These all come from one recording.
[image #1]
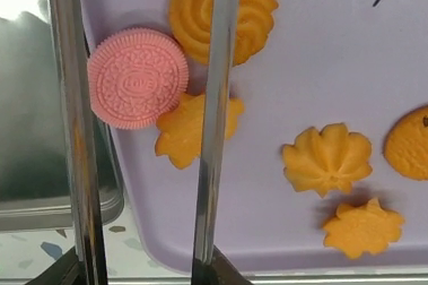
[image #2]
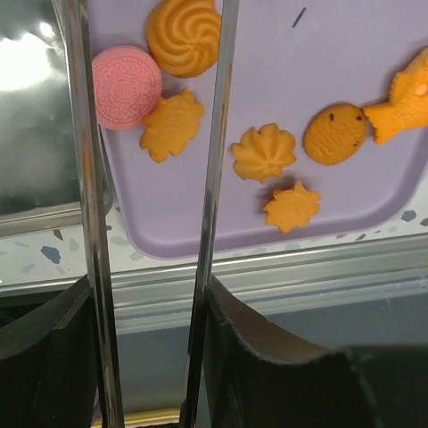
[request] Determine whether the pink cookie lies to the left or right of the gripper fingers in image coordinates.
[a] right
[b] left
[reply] b
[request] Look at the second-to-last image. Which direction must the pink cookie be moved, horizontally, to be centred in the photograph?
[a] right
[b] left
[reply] a
